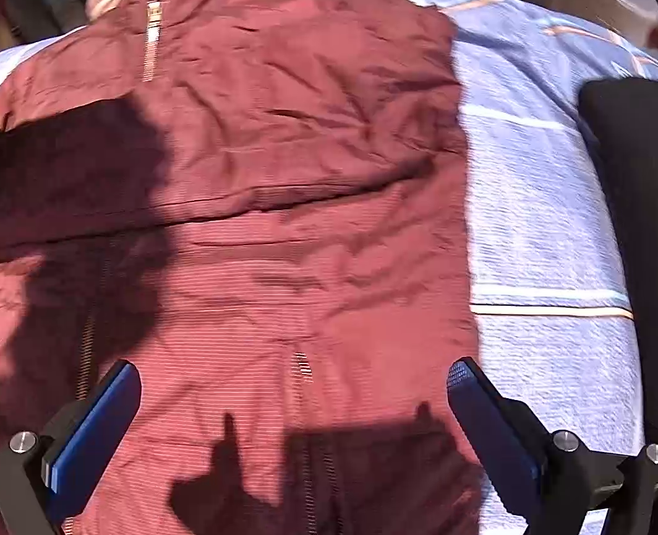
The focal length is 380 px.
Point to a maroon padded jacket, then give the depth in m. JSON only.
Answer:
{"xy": [232, 223], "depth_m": 0.257}

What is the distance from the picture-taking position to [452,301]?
0.765ft

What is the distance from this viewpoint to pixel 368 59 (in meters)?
0.259

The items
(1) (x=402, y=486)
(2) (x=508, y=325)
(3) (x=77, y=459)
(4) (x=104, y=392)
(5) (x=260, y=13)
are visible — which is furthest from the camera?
(5) (x=260, y=13)

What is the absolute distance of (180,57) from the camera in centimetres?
31.3

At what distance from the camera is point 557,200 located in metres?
0.269

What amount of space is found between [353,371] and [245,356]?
65 millimetres

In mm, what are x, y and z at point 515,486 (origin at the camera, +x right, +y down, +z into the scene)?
(44, 51, 71)

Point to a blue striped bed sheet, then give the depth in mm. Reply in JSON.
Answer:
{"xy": [541, 198], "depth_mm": 269}

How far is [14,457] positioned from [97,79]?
1.296ft

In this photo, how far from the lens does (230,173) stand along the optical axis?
256 millimetres

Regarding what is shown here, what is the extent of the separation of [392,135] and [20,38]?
1.132 metres

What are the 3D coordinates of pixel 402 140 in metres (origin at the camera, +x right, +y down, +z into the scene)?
(0.054, -0.090, 0.258)

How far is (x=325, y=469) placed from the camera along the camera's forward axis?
0.199m

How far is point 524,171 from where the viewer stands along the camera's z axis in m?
0.276

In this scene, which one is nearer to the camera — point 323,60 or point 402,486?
point 402,486

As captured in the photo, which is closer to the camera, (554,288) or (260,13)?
(554,288)

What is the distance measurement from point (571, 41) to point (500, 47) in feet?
0.350

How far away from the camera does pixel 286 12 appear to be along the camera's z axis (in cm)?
30.9
